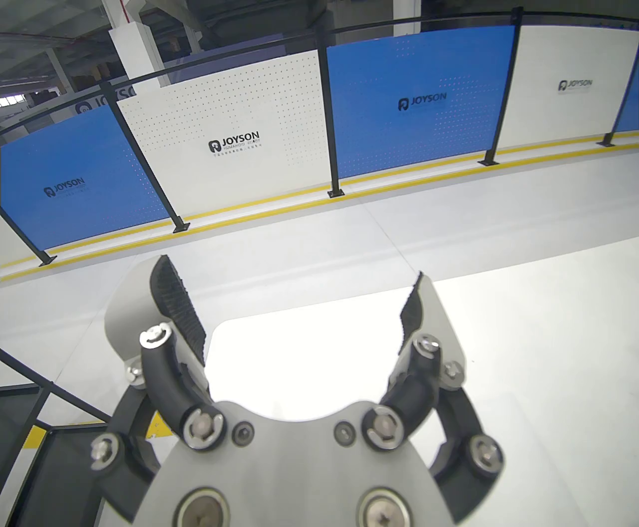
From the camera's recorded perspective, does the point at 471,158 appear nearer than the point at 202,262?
No

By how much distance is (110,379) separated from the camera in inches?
46.23

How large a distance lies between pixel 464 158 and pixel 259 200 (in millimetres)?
1885

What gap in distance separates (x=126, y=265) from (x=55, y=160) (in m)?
0.928

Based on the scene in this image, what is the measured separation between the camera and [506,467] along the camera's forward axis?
0.800ft

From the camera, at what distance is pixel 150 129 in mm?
1643

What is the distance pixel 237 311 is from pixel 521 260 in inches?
62.60

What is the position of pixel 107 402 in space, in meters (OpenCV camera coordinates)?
(-0.939, 0.655, 1.085)

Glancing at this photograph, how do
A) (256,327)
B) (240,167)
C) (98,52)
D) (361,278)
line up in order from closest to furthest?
(256,327), (361,278), (240,167), (98,52)

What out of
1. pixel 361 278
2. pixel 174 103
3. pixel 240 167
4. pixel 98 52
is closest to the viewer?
pixel 361 278

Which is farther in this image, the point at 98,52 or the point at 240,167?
the point at 98,52

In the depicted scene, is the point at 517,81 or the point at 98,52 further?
the point at 98,52

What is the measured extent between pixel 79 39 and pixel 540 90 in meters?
7.346

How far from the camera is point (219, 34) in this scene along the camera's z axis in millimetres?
2354

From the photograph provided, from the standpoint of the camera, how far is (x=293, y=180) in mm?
2035

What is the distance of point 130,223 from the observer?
2092 mm

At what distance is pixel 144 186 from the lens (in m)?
1.896

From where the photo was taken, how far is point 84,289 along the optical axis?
1737 mm

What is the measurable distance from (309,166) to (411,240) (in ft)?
3.376

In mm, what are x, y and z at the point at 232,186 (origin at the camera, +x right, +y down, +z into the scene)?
(-587, -671, 2002)

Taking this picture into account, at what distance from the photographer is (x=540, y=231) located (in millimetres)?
1367

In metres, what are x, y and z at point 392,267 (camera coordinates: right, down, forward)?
(0.523, 0.004, 1.375)

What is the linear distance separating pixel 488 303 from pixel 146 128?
216.4cm
